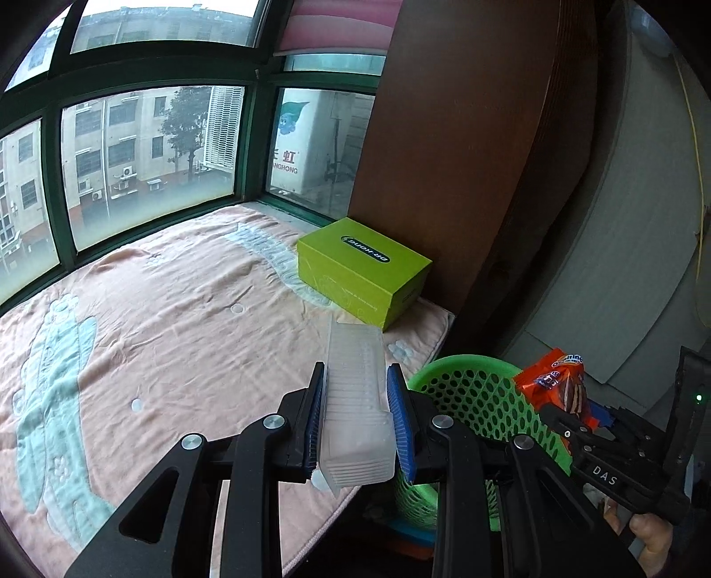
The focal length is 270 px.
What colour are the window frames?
The window frames are dark green.
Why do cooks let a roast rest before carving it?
Resting helps the meat hold on to its juices when it is cut.
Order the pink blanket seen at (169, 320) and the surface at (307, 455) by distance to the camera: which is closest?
It looks like the surface at (307, 455) is nearer.
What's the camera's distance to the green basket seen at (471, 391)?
The camera is 417 millimetres from the green basket seen at (471, 391).
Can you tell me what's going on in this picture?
A black gripper holds a translucent plastic container beside a padded surface near some windows, with a box, a basket and a second gripper holding a snack packet nearby.
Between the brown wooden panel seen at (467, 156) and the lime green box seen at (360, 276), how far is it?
The distance is about 276 millimetres.
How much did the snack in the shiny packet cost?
Can't tell from the photo.
